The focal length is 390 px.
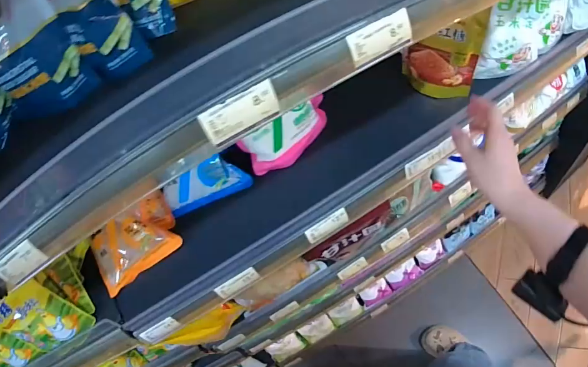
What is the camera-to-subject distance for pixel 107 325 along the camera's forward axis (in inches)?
20.61

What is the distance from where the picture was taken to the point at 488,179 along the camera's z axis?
15.04 inches

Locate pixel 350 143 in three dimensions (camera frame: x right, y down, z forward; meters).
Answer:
(0.089, -0.063, 0.596)

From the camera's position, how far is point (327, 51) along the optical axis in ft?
1.024

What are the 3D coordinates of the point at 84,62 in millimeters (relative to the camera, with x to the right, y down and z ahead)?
(-211, -113, 326)

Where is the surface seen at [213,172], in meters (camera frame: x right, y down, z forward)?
(-0.118, -0.015, 0.557)

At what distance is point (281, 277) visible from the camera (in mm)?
733

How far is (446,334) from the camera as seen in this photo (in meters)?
1.271

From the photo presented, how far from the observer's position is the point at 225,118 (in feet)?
1.019

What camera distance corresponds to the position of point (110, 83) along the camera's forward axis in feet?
1.123

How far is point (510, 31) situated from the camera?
48.1 cm

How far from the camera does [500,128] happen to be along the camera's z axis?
1.288ft
